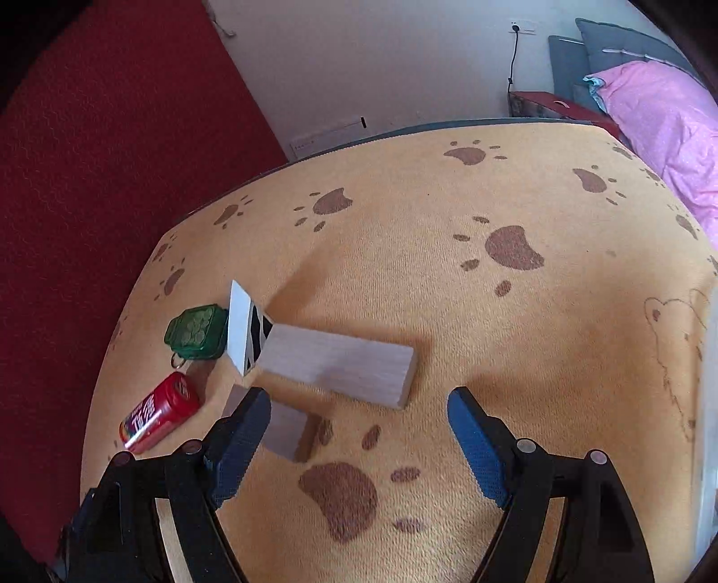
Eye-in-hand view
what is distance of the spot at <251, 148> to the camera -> I'd estimate 88.7 cm.
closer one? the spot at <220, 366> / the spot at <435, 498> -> The spot at <435, 498>, it seems.
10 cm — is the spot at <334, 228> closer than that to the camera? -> nope
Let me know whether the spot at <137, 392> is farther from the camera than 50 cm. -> nope
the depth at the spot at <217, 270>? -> Roughly 25.2 cm.
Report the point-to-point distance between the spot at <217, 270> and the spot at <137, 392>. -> I'd say 15.5 cm.
